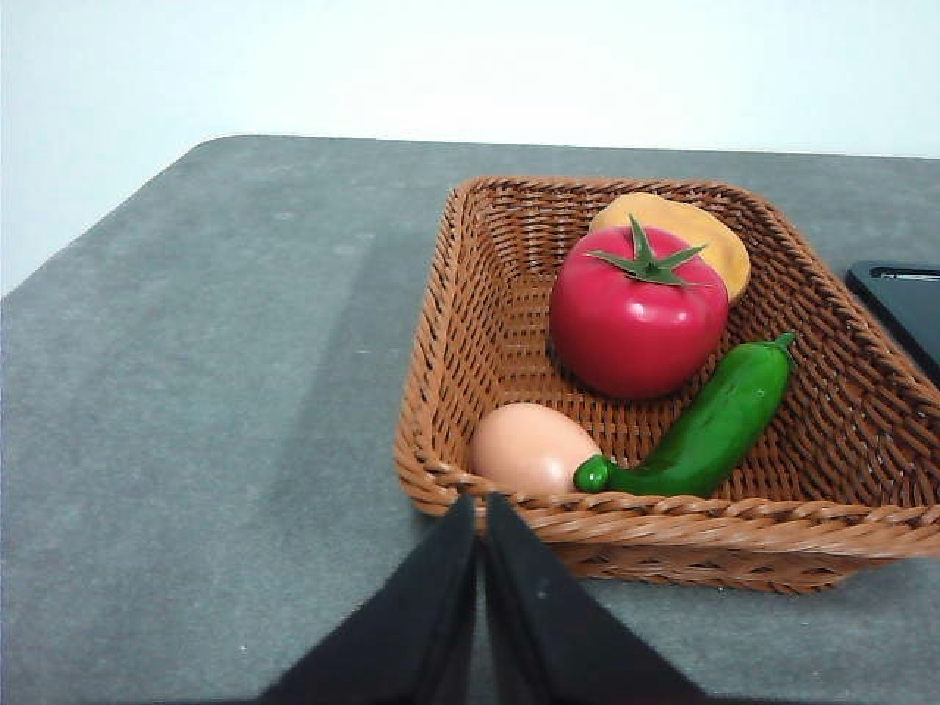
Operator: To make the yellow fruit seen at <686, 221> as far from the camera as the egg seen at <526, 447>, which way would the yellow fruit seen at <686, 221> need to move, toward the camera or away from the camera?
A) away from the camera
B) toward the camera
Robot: B)
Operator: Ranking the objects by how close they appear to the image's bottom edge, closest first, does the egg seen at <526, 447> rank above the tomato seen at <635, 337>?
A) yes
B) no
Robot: A)
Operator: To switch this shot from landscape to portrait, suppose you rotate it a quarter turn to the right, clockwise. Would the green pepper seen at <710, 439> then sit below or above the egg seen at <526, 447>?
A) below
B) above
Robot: A)
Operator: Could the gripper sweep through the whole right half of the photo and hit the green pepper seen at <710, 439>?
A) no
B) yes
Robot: B)
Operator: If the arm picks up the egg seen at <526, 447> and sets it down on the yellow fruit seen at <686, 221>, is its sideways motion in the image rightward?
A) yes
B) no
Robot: A)
